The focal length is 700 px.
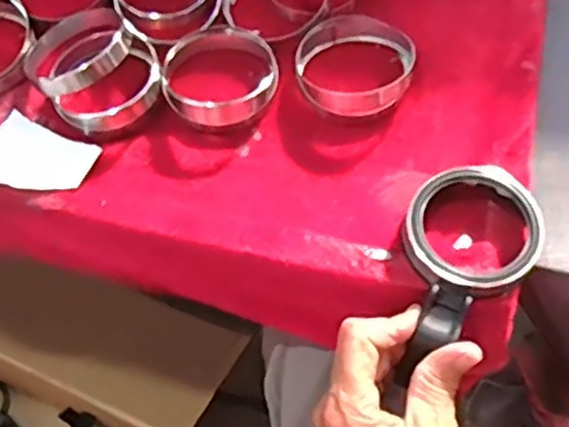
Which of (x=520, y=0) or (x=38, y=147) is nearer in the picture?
(x=38, y=147)

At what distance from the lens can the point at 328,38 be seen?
0.460 meters

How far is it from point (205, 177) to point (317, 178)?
0.068 meters

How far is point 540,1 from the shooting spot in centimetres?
47.8

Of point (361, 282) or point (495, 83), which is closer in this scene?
point (361, 282)

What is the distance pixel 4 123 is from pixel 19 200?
0.055 m

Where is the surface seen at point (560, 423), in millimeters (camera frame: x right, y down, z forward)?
(266, 204, 706)

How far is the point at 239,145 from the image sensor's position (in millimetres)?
435

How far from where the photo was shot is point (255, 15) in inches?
18.74

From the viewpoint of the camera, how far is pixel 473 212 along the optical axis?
16.40 inches

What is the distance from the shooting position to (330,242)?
0.406m

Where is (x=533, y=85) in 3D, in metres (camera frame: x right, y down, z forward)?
(0.154, -0.080, 0.455)

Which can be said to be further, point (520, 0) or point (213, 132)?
point (520, 0)

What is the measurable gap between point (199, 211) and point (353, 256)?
0.307 feet

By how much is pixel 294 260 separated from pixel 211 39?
15.3 cm

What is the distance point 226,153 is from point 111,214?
0.079 metres

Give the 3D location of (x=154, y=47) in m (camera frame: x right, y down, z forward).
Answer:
(-0.083, -0.106, 0.444)

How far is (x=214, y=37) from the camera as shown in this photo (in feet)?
1.455

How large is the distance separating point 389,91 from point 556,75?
0.115m

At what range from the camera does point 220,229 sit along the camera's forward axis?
1.338 feet

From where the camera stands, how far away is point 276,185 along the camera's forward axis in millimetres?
423
